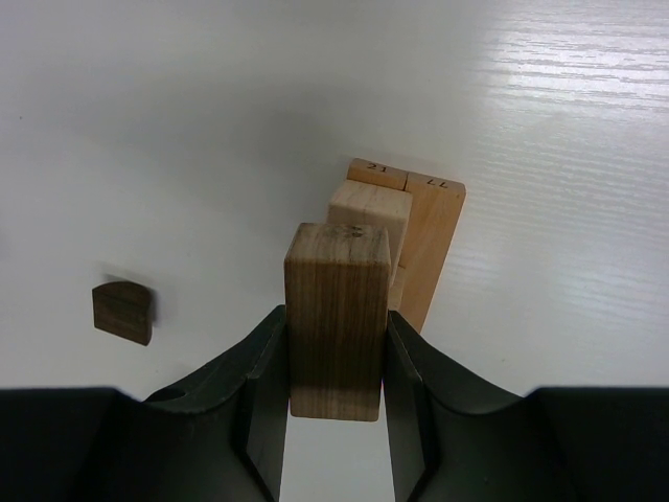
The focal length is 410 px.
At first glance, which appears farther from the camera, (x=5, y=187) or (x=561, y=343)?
(x=5, y=187)

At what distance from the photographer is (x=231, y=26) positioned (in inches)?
6.62

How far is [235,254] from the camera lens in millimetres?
220

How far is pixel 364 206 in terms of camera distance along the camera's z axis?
147 millimetres

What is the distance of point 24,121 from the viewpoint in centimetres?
21.1

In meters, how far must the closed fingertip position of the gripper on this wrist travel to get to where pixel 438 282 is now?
0.072

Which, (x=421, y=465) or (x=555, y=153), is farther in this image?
(x=555, y=153)

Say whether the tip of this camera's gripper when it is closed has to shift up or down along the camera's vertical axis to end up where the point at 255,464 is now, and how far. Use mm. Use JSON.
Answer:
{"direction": "down", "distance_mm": 20}

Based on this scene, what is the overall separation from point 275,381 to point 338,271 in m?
0.033

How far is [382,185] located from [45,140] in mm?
180

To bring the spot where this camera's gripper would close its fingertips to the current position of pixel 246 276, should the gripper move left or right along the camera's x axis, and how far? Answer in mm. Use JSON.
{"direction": "left", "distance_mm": 50}

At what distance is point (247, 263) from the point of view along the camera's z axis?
220 mm

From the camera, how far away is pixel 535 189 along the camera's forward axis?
6.71 inches

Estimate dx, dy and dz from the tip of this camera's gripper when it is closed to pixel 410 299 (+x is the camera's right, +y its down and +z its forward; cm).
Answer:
(3.5, -0.1, 4.4)

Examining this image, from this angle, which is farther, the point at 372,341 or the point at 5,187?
the point at 5,187

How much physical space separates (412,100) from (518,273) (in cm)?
9.1

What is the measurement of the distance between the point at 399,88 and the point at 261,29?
0.061 m

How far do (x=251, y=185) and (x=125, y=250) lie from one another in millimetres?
94

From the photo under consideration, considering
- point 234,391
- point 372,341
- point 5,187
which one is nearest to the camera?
point 234,391

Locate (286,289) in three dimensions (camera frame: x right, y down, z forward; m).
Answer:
(-0.016, 0.009, 0.116)

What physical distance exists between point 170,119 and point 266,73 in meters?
0.054

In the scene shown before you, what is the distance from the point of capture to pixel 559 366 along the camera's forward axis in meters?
0.206

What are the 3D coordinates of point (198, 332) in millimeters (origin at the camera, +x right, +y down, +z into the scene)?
(-89, 47, 252)

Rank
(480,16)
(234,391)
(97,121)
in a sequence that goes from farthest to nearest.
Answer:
1. (97,121)
2. (480,16)
3. (234,391)

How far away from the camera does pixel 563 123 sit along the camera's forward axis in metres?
0.157

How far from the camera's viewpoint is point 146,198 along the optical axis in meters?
0.216

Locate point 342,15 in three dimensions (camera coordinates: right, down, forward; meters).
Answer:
(0.000, -0.093, 0.157)
